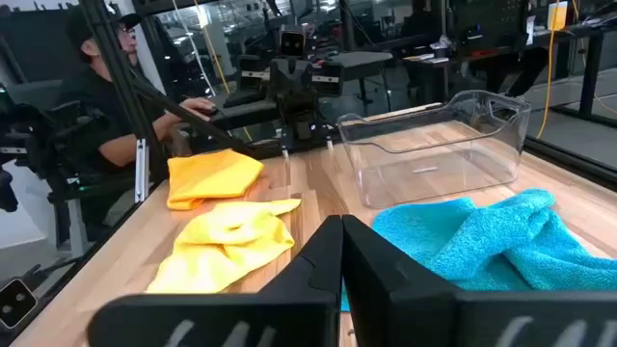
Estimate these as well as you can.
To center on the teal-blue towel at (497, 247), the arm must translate right.
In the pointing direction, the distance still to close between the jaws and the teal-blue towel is 156 millimeters.
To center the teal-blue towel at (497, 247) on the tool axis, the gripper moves 162 millimeters to the right and 114 millimeters down.
